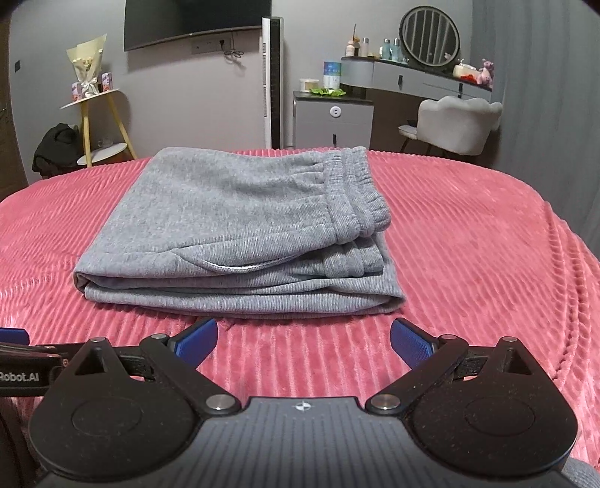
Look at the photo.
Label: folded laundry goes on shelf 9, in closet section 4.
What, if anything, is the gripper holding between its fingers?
The gripper is not holding anything; its fingers are open.
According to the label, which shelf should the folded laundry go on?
Shelf 9
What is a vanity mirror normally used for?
It is used for looking at your reflection, such as when doing makeup or hair.
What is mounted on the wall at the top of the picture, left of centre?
A flat-screen TV
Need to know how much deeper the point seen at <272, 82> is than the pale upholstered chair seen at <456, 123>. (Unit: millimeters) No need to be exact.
208
